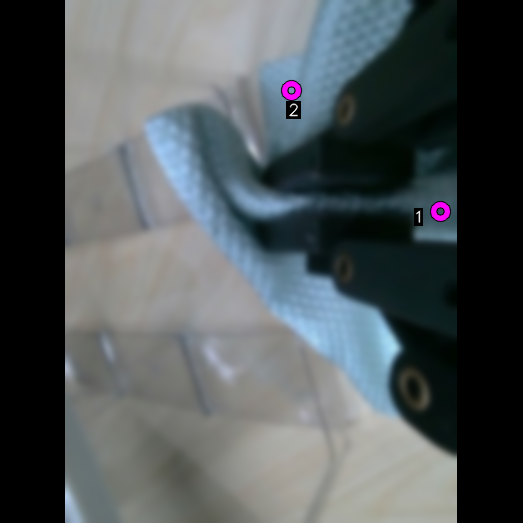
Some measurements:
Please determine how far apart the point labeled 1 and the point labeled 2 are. about 2.0 inches
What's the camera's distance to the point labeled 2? about 3.8 inches
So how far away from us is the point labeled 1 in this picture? about 3.1 inches
